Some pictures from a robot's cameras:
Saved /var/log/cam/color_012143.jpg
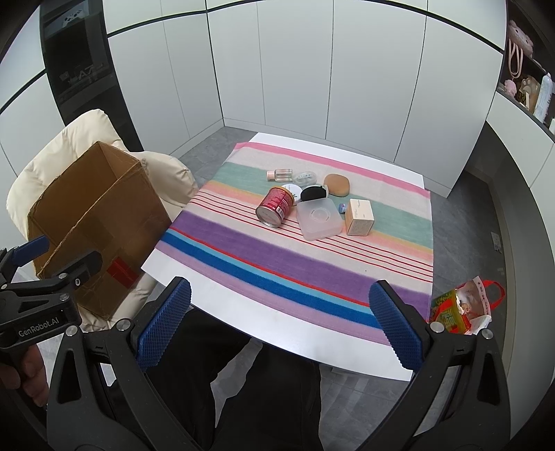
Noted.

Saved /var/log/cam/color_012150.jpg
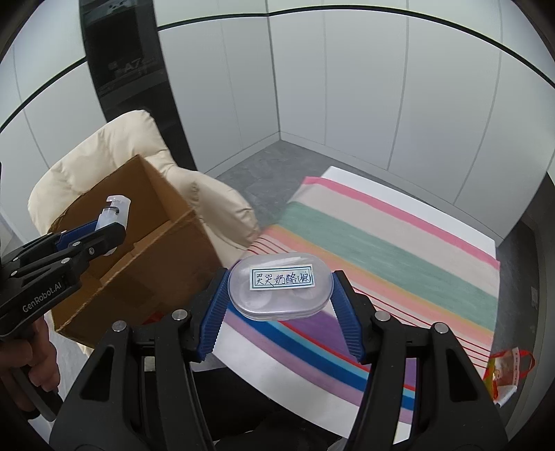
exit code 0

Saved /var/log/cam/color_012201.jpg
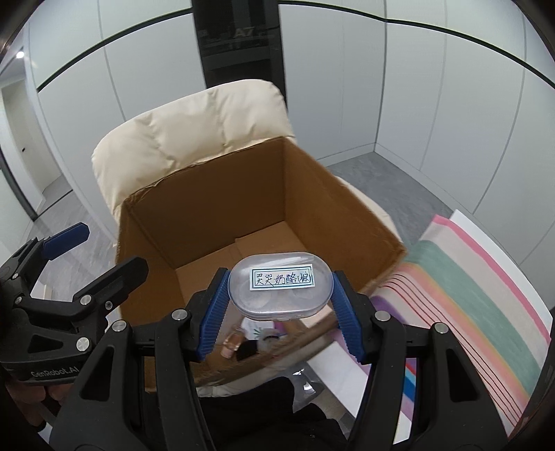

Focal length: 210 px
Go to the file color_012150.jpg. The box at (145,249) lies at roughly 22.7 cm from the camera.
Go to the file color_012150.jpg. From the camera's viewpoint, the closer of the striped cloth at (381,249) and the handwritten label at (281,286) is the handwritten label.
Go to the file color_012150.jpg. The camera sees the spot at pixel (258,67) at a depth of 115.8 cm.
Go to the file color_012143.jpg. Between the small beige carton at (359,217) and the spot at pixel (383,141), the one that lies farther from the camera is the spot at pixel (383,141).
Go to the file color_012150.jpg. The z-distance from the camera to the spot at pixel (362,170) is 131.3 cm.
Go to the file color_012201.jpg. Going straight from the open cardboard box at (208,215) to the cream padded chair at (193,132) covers 22.7 cm.
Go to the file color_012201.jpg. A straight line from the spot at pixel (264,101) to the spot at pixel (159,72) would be 54.2 cm long.
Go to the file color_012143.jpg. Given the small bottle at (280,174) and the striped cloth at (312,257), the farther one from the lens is the small bottle.
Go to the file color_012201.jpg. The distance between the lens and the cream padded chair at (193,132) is 45.7 cm.
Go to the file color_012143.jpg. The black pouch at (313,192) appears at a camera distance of 43.3 cm.
